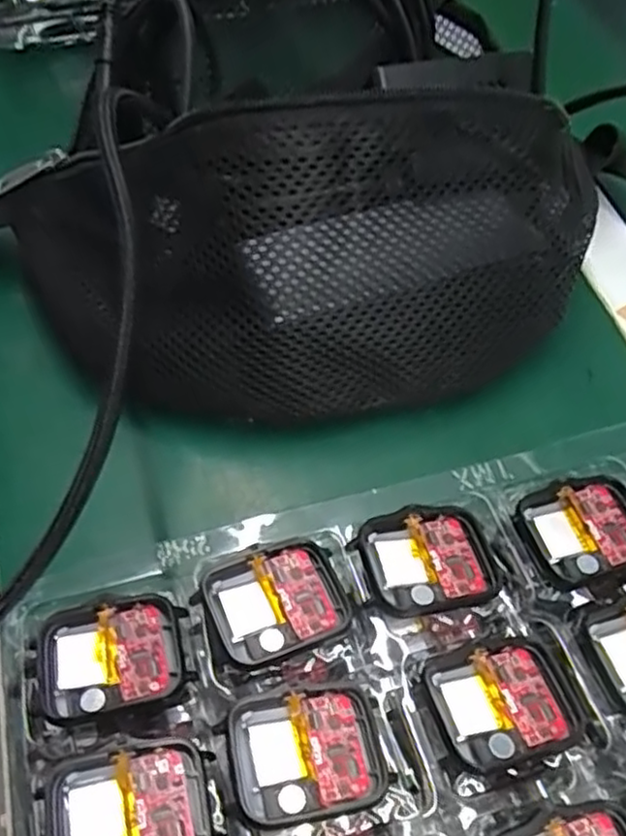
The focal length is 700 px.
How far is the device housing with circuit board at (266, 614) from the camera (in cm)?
22.5
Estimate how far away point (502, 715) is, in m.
0.210
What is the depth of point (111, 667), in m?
0.214
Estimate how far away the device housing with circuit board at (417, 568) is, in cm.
23.3
